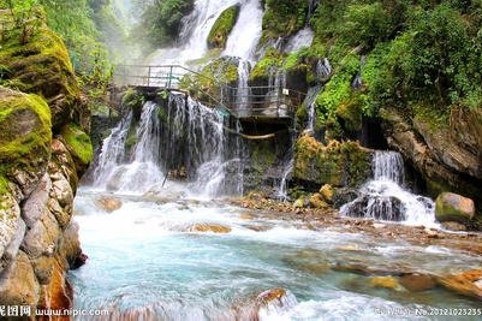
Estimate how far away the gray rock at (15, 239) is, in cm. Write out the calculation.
Endpoints: (24, 221), (6, 260)
Physical size ≈ 30.5 cm
Size in the image = √((24 − 6)² + (260 − 221)²) = 43 px
Focal length ≈ 400 px
Distance from the camera = focal length × physical size ÷ size in the image = 400 × 30.5 ÷ 43 = 283.7 cm
